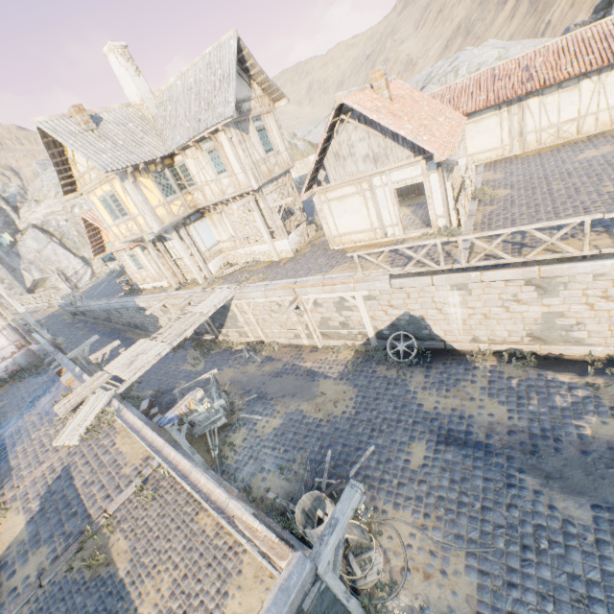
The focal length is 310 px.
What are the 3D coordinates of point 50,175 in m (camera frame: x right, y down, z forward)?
(-40.60, -20.87, 48.56)

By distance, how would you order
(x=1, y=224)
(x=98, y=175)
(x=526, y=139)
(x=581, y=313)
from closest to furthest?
1. (x=581, y=313)
2. (x=98, y=175)
3. (x=526, y=139)
4. (x=1, y=224)

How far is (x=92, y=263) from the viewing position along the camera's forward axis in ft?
157

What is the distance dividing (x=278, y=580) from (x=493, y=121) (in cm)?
2193

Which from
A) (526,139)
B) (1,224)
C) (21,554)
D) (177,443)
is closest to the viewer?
(21,554)

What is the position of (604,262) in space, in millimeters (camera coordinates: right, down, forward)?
(7611, -1140, 7844)

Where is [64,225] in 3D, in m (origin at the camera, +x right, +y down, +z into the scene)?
(-37.43, -12.53, 47.44)

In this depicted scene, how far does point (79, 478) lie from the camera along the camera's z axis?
8.36 metres

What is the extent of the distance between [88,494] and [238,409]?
6.14 m

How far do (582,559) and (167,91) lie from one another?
75.8 ft

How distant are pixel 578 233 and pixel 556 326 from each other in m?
2.86

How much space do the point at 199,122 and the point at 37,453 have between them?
47.8 feet

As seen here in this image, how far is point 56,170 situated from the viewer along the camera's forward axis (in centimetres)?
1495

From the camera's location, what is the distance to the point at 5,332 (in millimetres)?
17359

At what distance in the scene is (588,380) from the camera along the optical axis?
884cm

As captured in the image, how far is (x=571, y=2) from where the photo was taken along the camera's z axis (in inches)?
1435

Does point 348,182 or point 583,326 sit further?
point 348,182

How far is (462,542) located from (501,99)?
19332 millimetres

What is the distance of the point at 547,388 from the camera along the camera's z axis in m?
9.09

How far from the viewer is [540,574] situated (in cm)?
606

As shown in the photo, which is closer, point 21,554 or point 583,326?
point 21,554

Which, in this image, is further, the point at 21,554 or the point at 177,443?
the point at 177,443

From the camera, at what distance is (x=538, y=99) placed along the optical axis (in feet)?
51.7
